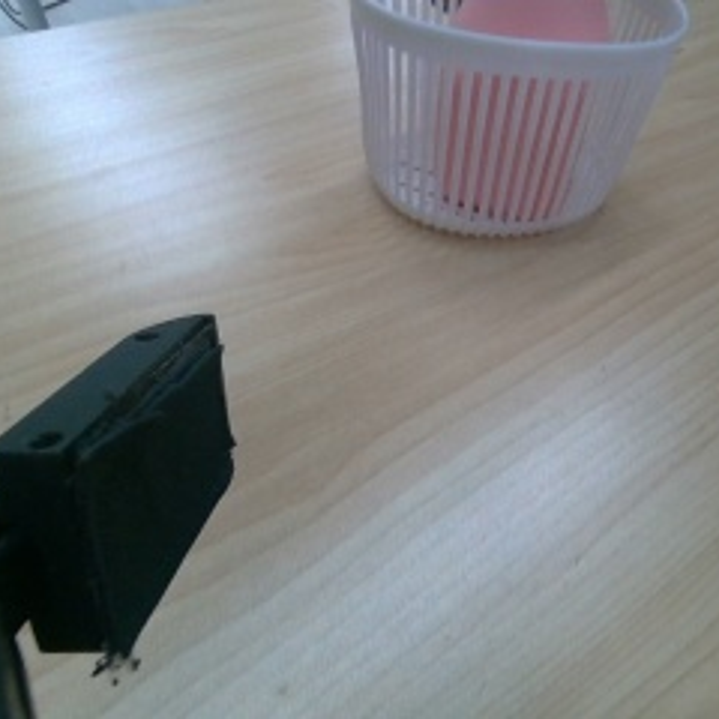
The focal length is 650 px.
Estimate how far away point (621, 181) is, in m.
0.353
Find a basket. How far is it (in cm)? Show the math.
Position in the image: (516, 172)
Edges: (363, 118), (645, 118)
Apparent span = 645 − 363 = 282 px
Real span ≈ 12.3 cm
Distance from the camera = focal length × real span / apparent span = 650 × 12.3 / 282 = 28.4 cm
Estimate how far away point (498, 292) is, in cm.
28.7
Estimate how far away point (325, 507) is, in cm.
21.4
